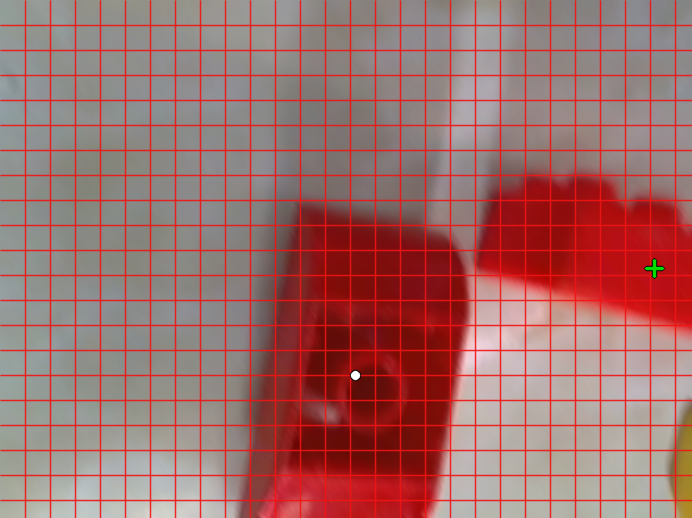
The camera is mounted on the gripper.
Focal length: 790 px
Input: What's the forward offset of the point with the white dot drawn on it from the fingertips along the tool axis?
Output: 4.3 centimeters.
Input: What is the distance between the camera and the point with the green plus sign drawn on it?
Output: 14.8 centimeters.
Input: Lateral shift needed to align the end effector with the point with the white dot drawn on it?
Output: Right by 1.1 centimeters.
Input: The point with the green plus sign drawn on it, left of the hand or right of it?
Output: Right.
